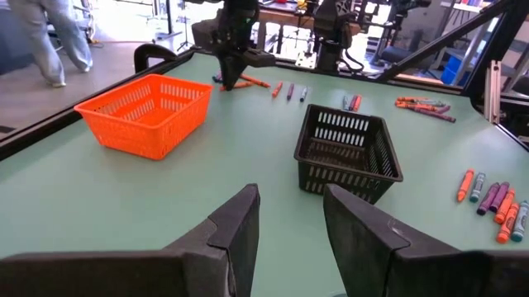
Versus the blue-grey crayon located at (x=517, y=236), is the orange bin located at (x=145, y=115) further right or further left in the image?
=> Left
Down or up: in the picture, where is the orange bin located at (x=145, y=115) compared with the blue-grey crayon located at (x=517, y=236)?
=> Up
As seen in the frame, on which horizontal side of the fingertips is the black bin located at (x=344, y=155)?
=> Right
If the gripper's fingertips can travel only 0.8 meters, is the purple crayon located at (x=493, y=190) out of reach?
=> No
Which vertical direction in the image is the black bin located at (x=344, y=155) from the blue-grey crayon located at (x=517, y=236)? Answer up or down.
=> Up
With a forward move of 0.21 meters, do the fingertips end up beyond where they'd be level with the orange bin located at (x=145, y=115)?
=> No
